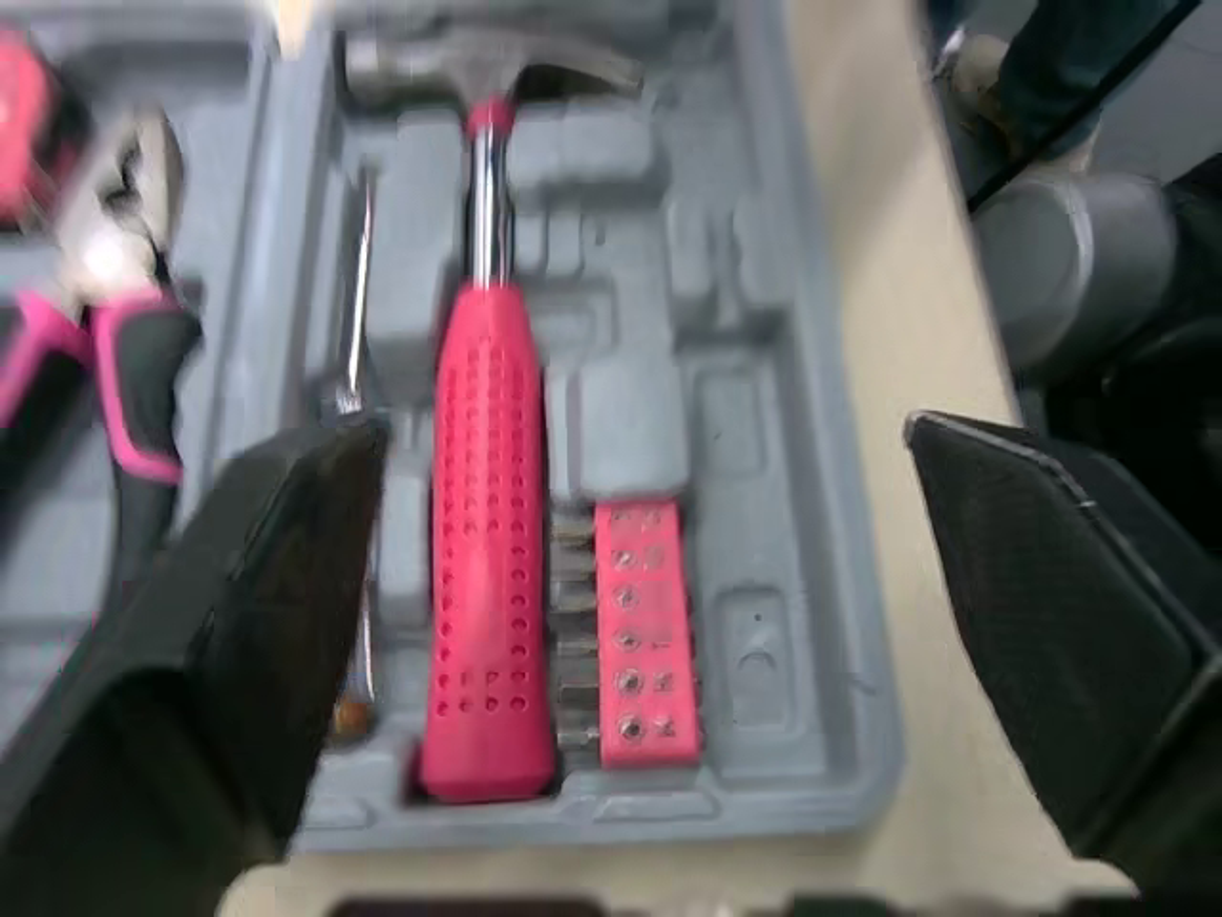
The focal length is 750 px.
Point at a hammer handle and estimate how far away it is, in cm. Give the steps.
Position in the image: (478, 535)
Opposite edges: (434, 447), (547, 447)
Size in pixels = 547 − 434 = 113 px
True size ≈ 2.3 cm
Distance from the camera = focal length × true size / size in pixels = 750 × 2.3 / 113 = 15.3 cm
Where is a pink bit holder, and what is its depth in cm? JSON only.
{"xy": [638, 631], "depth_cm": 13.6}
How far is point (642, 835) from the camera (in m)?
0.126
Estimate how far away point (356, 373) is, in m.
0.164
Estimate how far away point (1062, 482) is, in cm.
6.8
